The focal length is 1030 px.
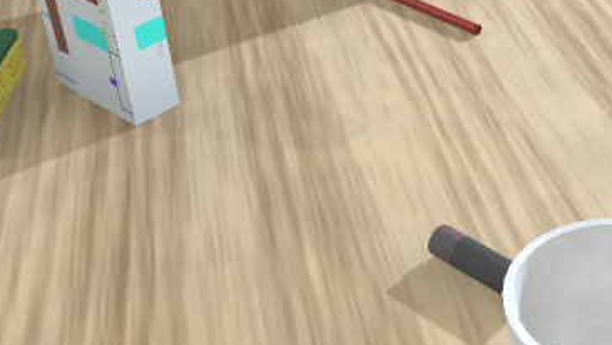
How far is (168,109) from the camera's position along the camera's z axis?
575mm

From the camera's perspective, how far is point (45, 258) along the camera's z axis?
19.05 inches

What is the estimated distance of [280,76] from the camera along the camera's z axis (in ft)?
1.947

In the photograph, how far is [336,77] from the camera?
58.5 cm

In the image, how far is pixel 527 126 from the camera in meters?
0.524

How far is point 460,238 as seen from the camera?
43.6cm
